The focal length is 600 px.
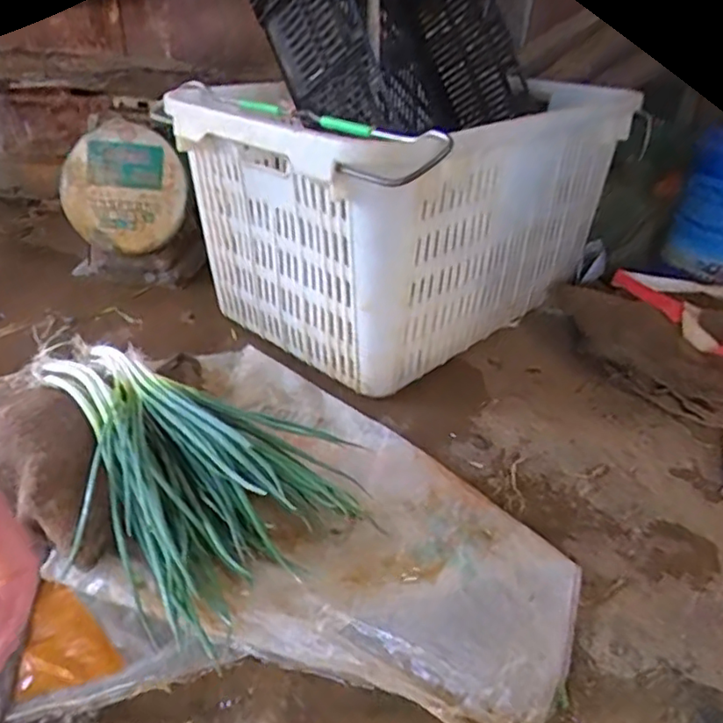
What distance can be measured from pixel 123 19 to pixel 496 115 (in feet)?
3.037

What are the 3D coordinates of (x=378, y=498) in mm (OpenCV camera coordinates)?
(20, 164, 715)

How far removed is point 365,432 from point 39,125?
1361 millimetres

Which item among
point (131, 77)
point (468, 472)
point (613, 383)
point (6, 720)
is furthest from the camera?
point (131, 77)

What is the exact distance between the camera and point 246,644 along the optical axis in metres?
0.567

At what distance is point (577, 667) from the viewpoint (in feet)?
1.910

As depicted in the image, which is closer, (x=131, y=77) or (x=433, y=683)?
(x=433, y=683)

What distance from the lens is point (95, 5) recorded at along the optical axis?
1.456m

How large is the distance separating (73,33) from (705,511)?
5.539 ft

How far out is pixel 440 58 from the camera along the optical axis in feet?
4.357

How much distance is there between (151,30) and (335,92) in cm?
75.8

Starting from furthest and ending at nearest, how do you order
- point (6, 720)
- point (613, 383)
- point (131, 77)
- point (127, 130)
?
point (131, 77) > point (127, 130) > point (613, 383) > point (6, 720)

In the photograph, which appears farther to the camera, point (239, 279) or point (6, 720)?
point (239, 279)

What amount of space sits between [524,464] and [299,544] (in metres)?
0.312

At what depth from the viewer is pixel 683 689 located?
1.823 ft

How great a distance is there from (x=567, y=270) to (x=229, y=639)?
911mm

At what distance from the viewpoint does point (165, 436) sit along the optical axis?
697 millimetres

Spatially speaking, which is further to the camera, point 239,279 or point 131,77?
point 131,77

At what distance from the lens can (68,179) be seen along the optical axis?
1190 millimetres

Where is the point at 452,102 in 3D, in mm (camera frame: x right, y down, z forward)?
(199, -568, 1313)

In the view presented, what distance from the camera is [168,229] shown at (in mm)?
1199

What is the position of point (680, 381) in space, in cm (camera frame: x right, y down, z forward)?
(48.8, 3.0, 91.7)

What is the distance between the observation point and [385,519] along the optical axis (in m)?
0.684
